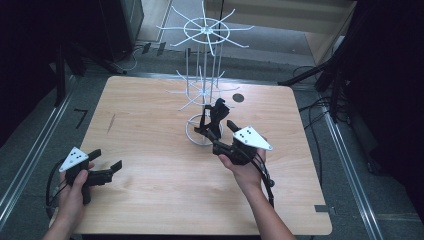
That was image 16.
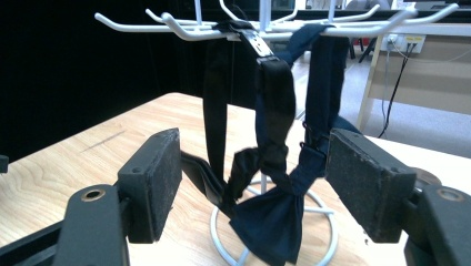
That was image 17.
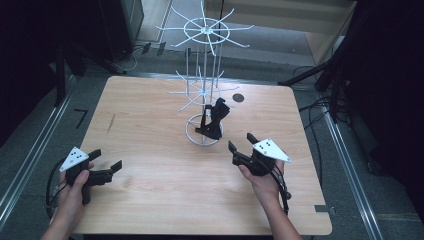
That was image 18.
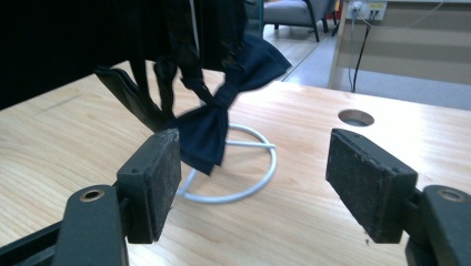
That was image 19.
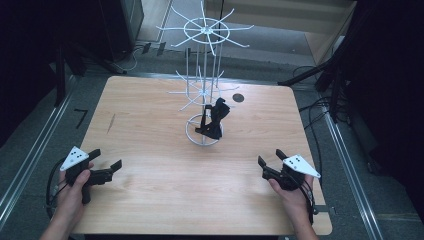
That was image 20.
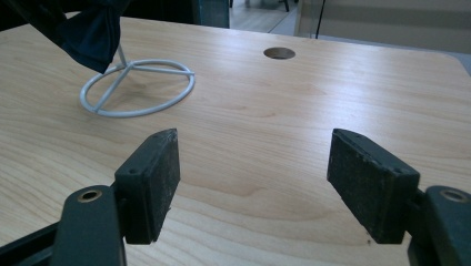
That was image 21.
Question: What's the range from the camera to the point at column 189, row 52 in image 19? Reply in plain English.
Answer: From where the picture was taken, the point at column 189, row 52 in image 19 is about 15.9 cm away.

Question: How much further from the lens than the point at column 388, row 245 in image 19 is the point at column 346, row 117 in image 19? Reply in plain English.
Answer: The front-to-back separation from the point at column 388, row 245 in image 19 back to the point at column 346, row 117 in image 19 is 16.2 cm.

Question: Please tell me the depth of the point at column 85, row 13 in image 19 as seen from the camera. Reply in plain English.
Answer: The depth at the point at column 85, row 13 in image 19 is 109.5 cm.

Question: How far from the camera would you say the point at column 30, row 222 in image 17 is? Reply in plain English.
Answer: The point at column 30, row 222 in image 17 lies at roughly 28.4 cm from the camera.

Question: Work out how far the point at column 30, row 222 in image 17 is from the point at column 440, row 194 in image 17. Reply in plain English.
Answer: Straight-line distance, the point at column 30, row 222 in image 17 to the point at column 440, row 194 in image 17: 38.1 cm.

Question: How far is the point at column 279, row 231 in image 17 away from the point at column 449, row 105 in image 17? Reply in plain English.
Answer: The real-world distance between the point at column 279, row 231 in image 17 and the point at column 449, row 105 in image 17 is approximately 144.5 cm.

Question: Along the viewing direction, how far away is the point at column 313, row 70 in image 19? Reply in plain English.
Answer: Seen from the camera, the point at column 313, row 70 in image 19 lies at a depth of 221.6 cm.

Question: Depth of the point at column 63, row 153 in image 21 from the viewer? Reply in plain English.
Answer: The picture puts the point at column 63, row 153 in image 21 at a depth of 21.5 cm.

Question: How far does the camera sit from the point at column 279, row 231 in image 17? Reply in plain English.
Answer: From the lens, the point at column 279, row 231 in image 17 is about 16.8 cm away.

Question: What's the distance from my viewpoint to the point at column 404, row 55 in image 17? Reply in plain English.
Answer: Looking through the camera, the point at column 404, row 55 in image 17 is about 116.0 cm away.

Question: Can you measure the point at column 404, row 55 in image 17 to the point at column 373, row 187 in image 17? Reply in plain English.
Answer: The real-world distance between the point at column 404, row 55 in image 17 and the point at column 373, row 187 in image 17 is approximately 139.4 cm.

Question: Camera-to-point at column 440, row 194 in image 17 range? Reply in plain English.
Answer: The depth at the point at column 440, row 194 in image 17 is 6.2 cm.

